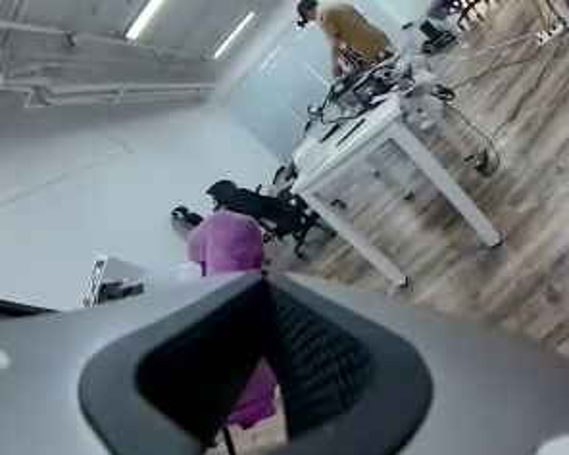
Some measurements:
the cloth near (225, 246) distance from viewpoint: 0.6 feet.
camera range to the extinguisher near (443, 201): Not in this picture.
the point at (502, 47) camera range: 6.1 feet.
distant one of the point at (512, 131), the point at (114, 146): The point at (114, 146).
